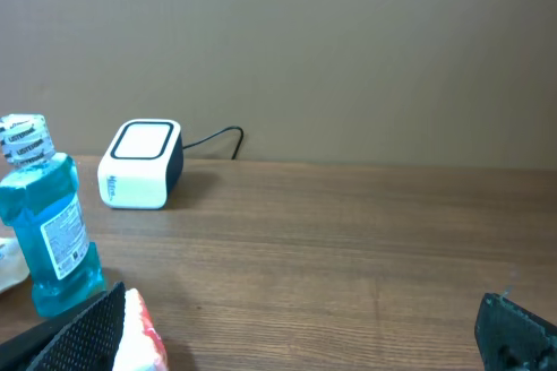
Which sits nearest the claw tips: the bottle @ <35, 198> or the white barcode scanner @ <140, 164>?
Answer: the bottle
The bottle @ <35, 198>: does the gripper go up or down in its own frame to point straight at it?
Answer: down
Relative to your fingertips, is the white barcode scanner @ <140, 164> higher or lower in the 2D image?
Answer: higher
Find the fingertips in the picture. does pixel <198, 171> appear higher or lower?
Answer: higher
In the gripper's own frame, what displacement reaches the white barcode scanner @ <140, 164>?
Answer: left: 0.207 m, then down: 0.112 m, then forward: 0.362 m
